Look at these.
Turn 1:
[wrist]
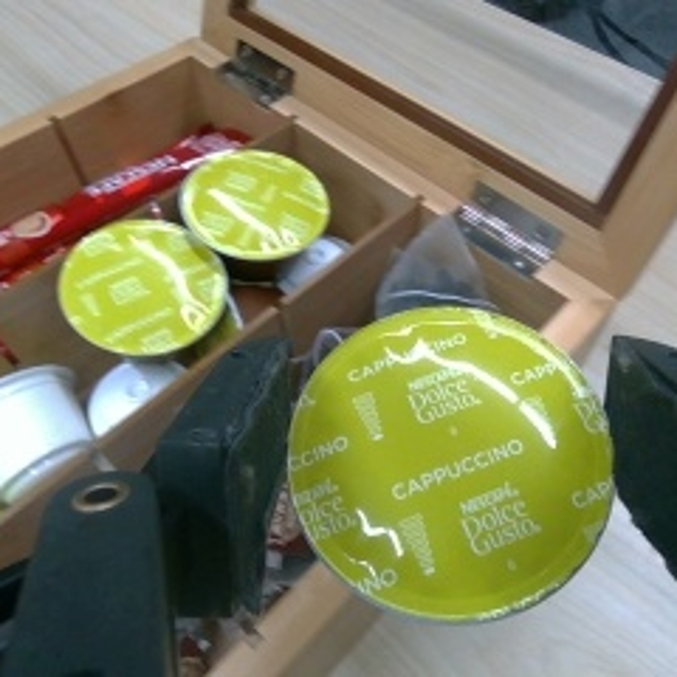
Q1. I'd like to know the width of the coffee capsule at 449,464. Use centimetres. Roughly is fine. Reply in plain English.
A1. The coffee capsule at 449,464: about 5 centimetres.

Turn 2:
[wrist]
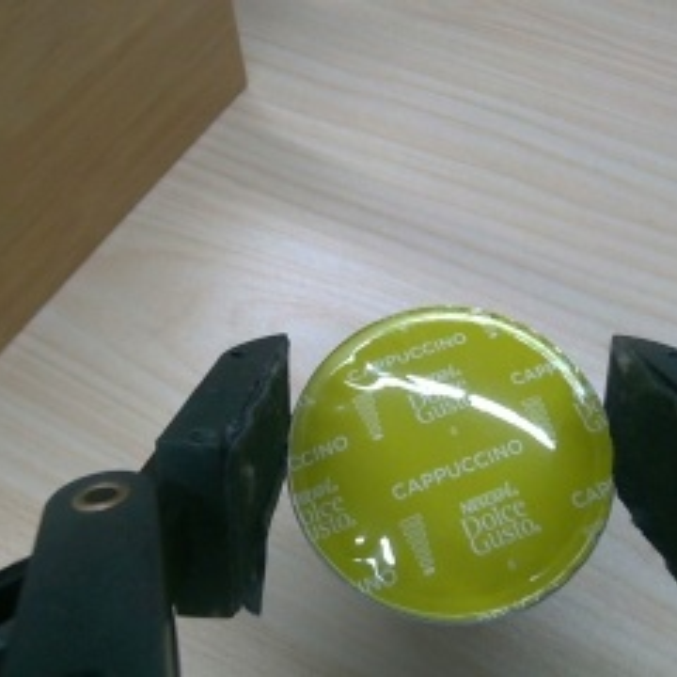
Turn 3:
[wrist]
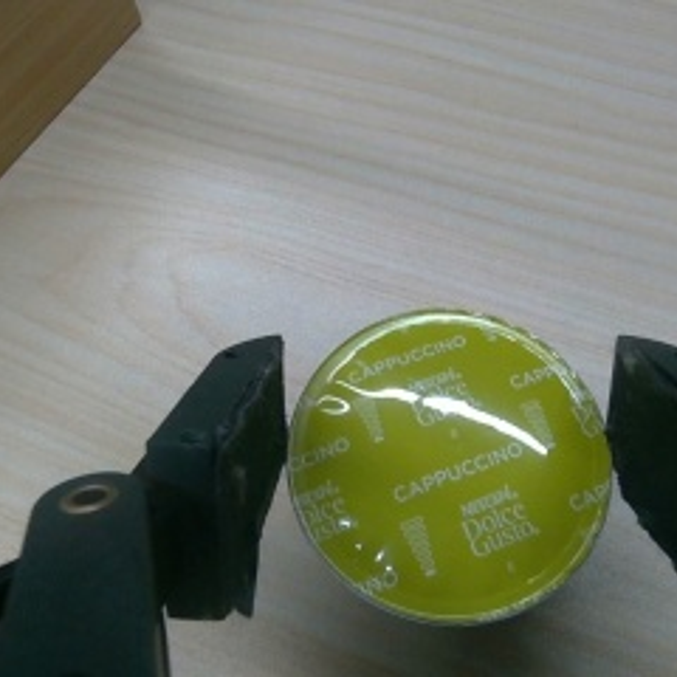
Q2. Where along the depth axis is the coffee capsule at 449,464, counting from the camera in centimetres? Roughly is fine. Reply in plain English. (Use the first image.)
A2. 9 centimetres.

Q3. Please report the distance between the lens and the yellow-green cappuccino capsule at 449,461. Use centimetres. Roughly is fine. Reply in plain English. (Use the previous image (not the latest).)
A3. The depth is 9 centimetres.

